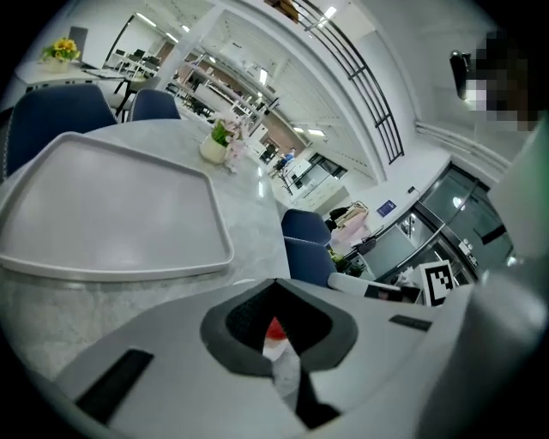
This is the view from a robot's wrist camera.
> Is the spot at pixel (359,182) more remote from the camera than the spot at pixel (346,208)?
Yes
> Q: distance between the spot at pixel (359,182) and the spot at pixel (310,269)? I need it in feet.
Around 14.3 ft
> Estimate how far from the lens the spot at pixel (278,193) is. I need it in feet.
Around 15.4 ft
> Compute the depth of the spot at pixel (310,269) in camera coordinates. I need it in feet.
Around 1.4 ft
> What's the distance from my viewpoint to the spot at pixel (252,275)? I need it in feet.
Around 0.9 ft
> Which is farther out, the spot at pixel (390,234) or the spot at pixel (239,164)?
The spot at pixel (390,234)
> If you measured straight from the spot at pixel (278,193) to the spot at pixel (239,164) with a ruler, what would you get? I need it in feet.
Around 13.4 ft
